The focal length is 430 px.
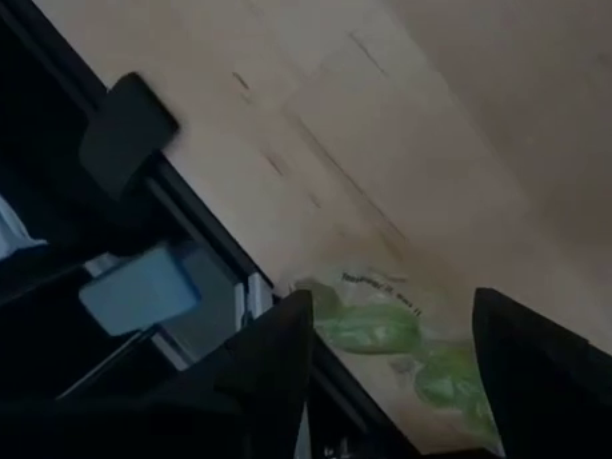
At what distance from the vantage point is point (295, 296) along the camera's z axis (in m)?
0.10

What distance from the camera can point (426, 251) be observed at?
0.13 metres

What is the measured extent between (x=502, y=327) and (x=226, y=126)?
4.22 inches

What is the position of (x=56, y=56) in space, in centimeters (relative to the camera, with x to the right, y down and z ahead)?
(-9.4, -6.6, 17.3)

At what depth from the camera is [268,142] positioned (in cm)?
14.2

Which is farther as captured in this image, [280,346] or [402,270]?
[402,270]

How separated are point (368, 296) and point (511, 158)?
7.0 cm

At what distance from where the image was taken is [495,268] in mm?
123

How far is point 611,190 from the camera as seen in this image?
97mm

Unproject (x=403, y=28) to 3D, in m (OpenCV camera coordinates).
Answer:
(0.024, -0.049, 0.104)

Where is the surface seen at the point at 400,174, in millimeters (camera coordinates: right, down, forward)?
(27, -16, 124)

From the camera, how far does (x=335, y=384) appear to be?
18.1cm

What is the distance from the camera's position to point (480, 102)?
0.10m

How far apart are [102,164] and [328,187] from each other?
3.80 inches

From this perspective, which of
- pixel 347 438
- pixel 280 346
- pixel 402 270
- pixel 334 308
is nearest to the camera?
pixel 280 346

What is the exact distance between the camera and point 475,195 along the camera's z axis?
0.12 meters

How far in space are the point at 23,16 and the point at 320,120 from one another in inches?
4.97

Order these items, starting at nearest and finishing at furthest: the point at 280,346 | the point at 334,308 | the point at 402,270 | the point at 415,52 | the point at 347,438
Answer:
the point at 280,346 → the point at 415,52 → the point at 402,270 → the point at 334,308 → the point at 347,438

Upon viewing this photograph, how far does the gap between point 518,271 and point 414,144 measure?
47 mm

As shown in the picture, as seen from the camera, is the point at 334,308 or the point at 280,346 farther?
the point at 334,308

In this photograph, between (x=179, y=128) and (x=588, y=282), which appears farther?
(x=179, y=128)

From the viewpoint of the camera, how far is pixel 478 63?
99mm

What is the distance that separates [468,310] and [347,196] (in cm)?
5.3
